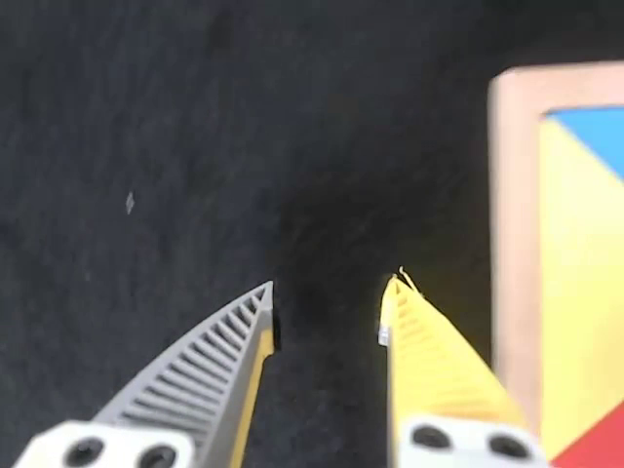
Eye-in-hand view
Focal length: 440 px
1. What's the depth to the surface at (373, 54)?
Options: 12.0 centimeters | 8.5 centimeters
12.0 centimeters
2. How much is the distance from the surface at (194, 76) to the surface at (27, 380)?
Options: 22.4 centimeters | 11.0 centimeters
11.0 centimeters
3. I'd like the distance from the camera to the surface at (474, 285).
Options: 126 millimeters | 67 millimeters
126 millimeters
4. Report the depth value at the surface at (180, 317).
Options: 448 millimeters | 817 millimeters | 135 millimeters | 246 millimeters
135 millimeters
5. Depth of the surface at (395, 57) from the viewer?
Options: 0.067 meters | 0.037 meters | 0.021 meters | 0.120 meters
0.120 meters
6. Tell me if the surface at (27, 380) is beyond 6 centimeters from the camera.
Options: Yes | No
Yes
